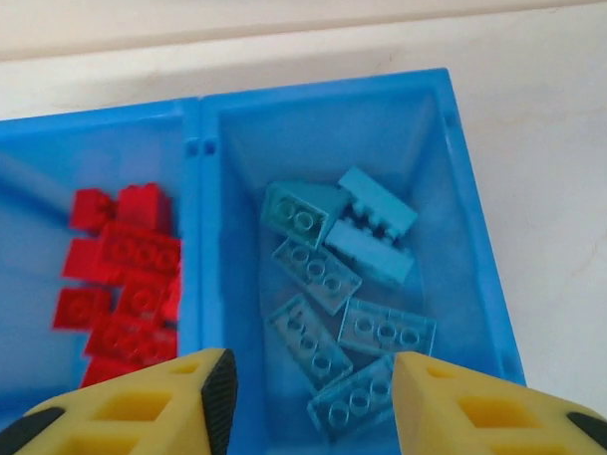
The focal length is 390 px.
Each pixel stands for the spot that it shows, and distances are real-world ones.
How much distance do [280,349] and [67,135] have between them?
0.206 meters

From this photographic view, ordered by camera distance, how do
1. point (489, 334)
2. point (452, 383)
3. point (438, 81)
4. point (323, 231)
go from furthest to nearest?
point (323, 231), point (438, 81), point (489, 334), point (452, 383)

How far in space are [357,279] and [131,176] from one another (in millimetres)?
190

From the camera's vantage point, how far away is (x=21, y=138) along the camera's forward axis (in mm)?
248

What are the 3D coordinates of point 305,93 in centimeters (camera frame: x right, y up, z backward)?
(0.1, 8.2, -23.8)

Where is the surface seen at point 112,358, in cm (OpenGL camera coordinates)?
(-13.8, -9.5, -28.2)

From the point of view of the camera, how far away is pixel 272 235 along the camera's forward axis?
324mm

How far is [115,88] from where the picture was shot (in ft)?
1.273

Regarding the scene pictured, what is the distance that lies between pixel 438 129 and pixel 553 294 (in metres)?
0.168

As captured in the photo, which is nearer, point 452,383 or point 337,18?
point 452,383

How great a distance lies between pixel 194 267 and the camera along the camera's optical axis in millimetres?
208

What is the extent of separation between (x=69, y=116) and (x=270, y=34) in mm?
229

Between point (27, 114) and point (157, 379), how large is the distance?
0.419 m

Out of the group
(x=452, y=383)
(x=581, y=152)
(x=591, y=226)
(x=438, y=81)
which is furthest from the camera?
(x=581, y=152)

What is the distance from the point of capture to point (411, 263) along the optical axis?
28.4cm

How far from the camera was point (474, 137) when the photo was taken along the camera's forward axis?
0.344 metres

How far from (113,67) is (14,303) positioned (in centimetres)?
25.4

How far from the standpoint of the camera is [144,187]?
12.29 inches

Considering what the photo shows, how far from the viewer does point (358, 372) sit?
267 mm

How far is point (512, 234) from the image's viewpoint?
314mm

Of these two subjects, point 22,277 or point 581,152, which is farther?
point 581,152

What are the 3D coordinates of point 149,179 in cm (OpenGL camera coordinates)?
(-12.1, 3.8, -30.8)

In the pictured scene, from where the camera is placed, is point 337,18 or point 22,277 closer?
point 22,277
